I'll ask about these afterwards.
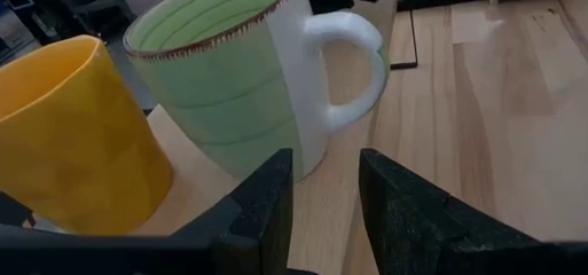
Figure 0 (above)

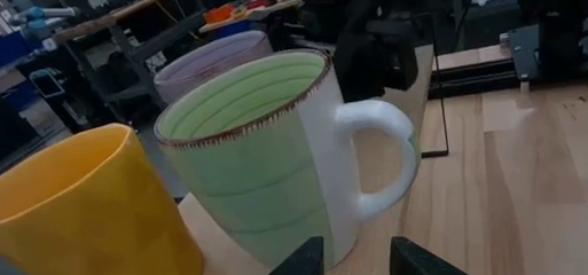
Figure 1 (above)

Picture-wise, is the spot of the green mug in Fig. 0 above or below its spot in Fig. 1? Above.
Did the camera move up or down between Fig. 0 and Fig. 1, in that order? Up.
